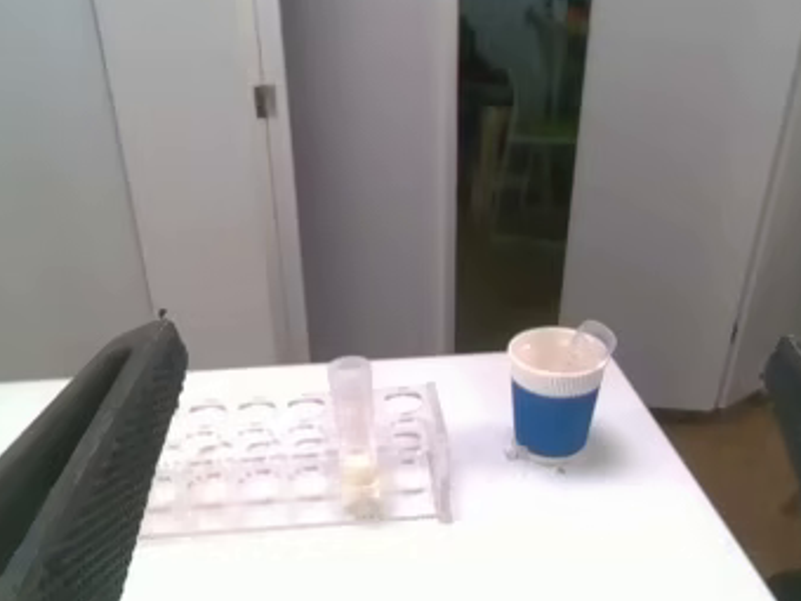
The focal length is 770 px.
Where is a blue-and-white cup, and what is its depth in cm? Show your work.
Position in the image: (561, 357)
Edge pixels: (561, 328), (569, 455)
Size in pixels = √((569 − 561)² + (455 − 328)²) = 127 px
Physical size ≈ 10.2 cm
Depth = focal length × physical size ÷ size in pixels = 770 × 10.2 ÷ 127 = 61.8 cm
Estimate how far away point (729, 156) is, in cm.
154.0
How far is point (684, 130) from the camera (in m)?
1.52
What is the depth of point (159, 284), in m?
1.46
